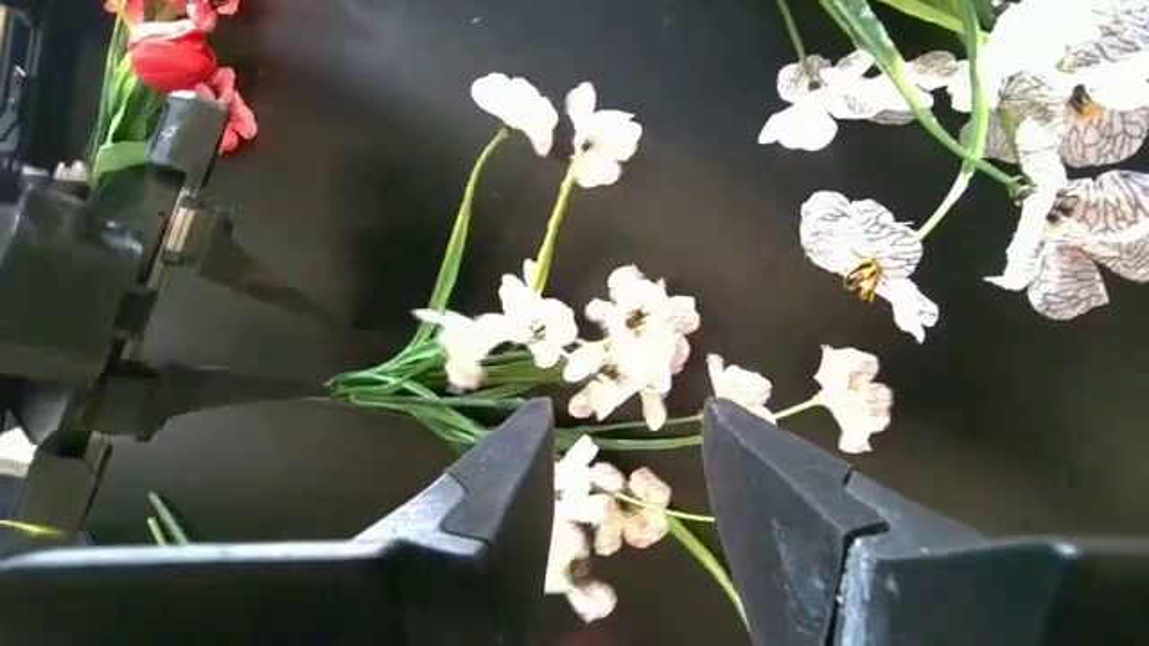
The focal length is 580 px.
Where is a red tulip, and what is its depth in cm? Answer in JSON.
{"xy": [173, 56], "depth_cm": 31.5}
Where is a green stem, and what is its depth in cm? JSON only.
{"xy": [679, 532], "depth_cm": 21.1}
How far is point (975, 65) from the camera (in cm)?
16.0
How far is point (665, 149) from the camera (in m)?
0.208
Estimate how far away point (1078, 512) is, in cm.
15.4
